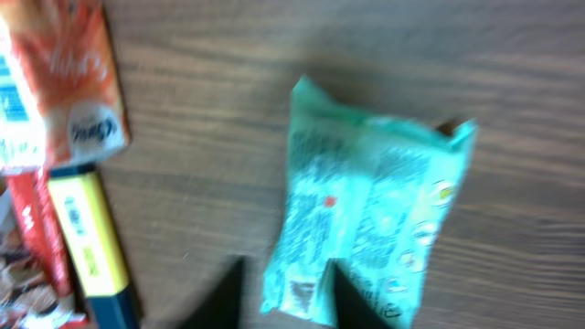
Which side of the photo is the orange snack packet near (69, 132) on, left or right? left
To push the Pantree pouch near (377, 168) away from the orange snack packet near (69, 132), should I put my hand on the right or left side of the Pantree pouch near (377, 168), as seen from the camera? left
